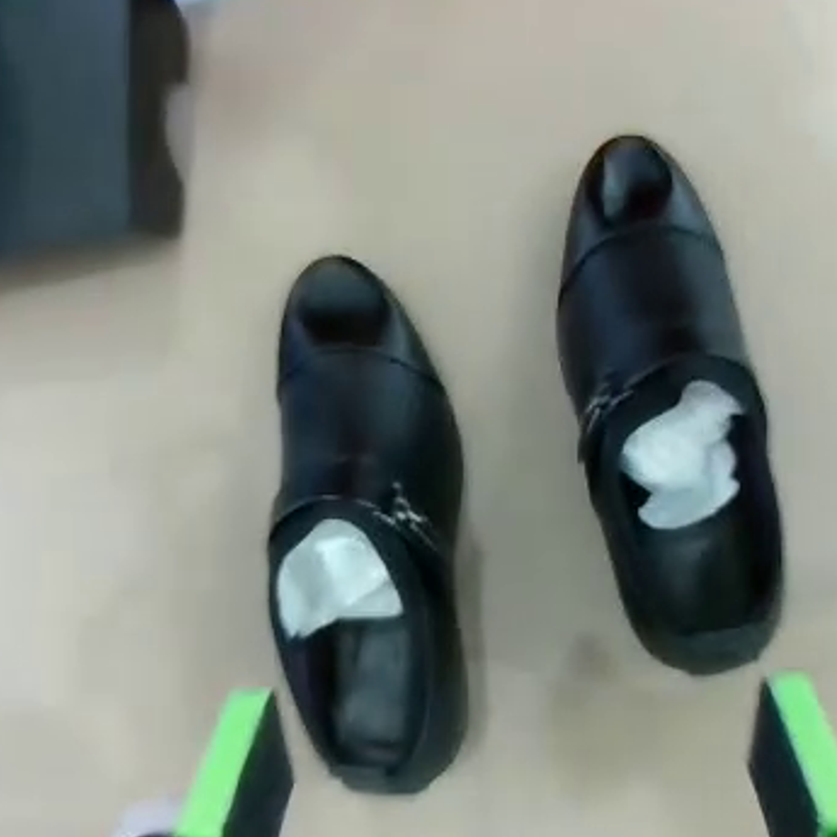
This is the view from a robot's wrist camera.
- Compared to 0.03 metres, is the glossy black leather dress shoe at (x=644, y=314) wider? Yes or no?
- Yes.
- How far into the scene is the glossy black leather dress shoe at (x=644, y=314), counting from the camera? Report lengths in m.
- 0.383 metres.
